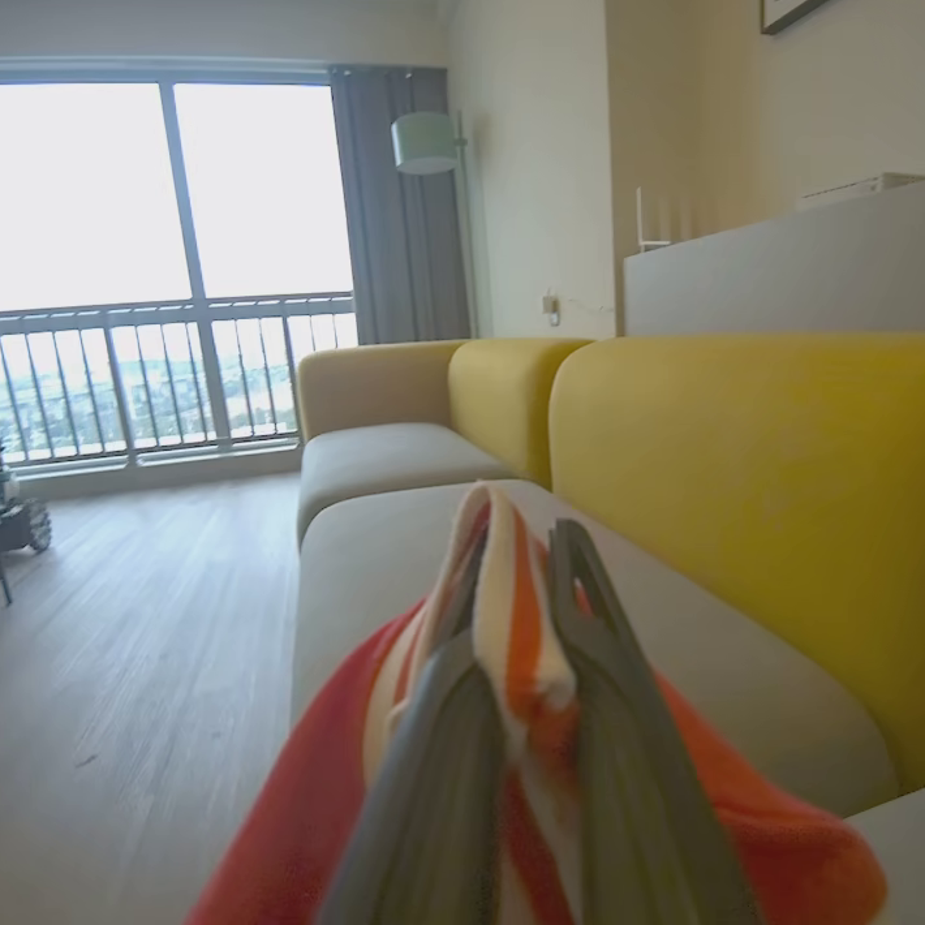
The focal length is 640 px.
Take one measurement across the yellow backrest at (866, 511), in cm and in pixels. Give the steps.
Physical size ≈ 42.3 cm
Endpoints: (866, 335), (866, 706)
Apparent size = 706 − 335 = 371 px
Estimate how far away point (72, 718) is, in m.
1.307
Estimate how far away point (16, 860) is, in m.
0.934
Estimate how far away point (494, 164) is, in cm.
283.3
